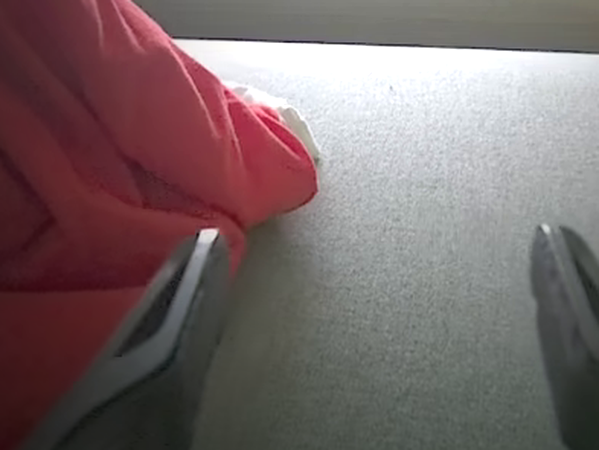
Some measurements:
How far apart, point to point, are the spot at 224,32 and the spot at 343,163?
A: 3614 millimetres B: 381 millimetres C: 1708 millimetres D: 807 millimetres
B
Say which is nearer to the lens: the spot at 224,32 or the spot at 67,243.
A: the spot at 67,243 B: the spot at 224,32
A
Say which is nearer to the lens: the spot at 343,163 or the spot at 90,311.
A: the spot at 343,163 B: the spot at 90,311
B
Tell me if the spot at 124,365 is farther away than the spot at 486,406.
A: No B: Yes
A
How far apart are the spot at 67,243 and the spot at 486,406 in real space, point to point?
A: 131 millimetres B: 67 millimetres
A
